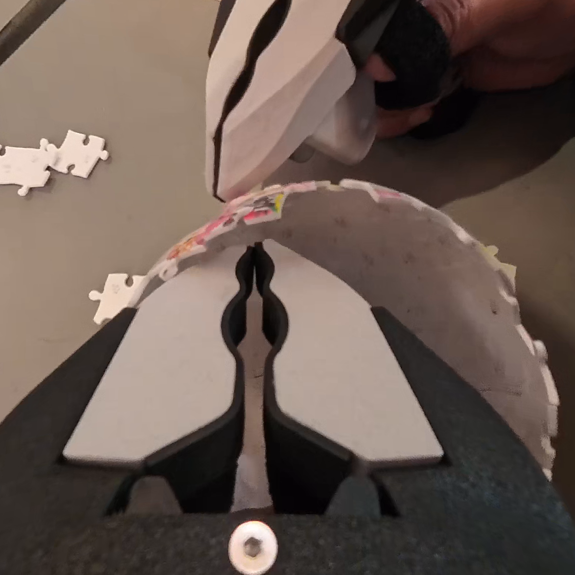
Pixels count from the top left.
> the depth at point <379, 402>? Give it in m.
0.074
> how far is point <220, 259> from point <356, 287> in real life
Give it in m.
0.066
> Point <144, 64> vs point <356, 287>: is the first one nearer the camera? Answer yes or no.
No
